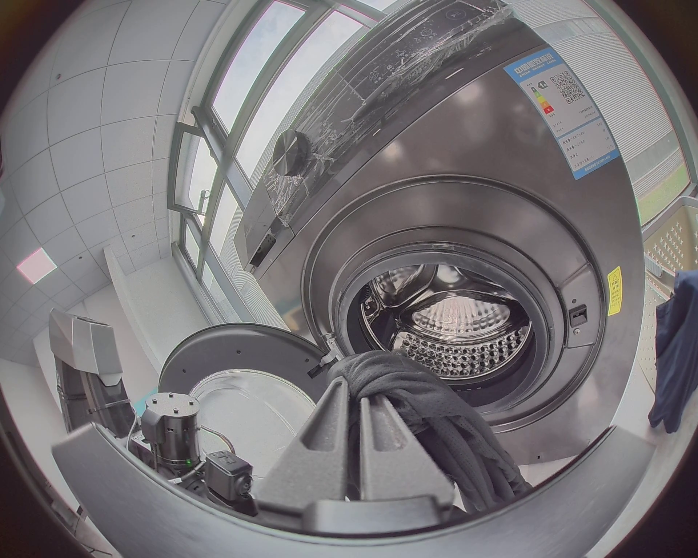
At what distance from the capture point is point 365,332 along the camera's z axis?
38.1cm

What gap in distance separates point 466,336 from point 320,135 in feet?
1.915

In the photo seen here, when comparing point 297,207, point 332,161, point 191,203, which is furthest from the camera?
point 191,203

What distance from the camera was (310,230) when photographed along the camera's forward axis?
0.254 metres

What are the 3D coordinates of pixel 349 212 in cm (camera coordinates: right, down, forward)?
(0.0, -7.8, 21.5)

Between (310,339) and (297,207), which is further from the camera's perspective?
(310,339)

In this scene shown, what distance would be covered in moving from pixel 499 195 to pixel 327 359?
0.363m

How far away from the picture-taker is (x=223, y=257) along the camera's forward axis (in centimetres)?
225.8

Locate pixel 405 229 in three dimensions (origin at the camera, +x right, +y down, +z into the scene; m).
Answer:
(0.061, -0.054, 0.197)

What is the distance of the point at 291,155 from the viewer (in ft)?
0.644

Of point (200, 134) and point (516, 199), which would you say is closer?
point (516, 199)

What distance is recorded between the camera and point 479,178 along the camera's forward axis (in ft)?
0.429

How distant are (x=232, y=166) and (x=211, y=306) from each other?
2805 mm

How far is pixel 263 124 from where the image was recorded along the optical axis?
42.80 inches

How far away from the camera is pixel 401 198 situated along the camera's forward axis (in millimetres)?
180

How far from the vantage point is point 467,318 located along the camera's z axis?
48.0 cm

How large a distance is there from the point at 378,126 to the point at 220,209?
2317mm

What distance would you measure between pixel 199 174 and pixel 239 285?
1.520 meters

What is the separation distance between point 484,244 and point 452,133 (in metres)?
0.106

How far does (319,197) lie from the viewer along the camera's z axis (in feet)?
0.721

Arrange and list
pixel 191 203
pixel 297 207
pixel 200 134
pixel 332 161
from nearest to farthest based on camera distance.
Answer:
pixel 332 161 → pixel 297 207 → pixel 200 134 → pixel 191 203

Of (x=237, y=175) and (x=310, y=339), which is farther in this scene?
(x=237, y=175)

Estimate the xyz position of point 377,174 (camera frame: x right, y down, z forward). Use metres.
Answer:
(0.028, -0.105, 0.174)
